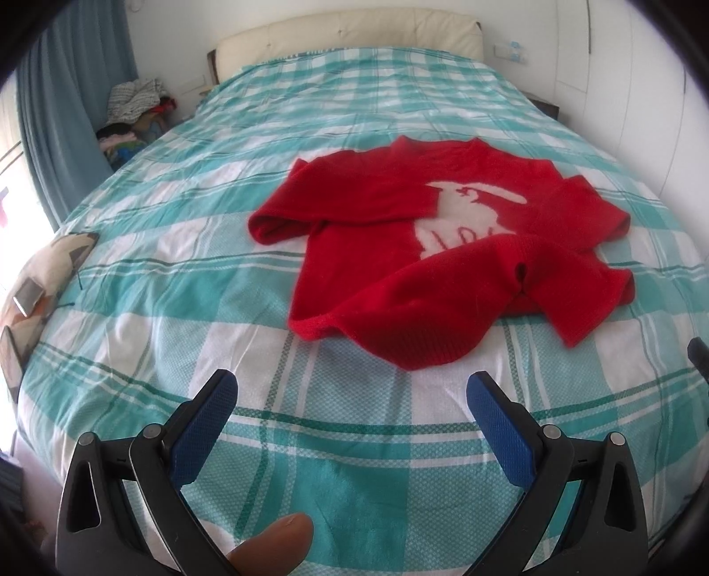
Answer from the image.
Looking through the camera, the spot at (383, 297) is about 7.5 in away.
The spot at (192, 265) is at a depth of 11.3 in.
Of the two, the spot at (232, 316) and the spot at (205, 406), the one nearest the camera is the spot at (205, 406).
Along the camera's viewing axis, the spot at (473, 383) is 4.1 in out.
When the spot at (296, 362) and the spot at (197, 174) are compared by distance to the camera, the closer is the spot at (296, 362).
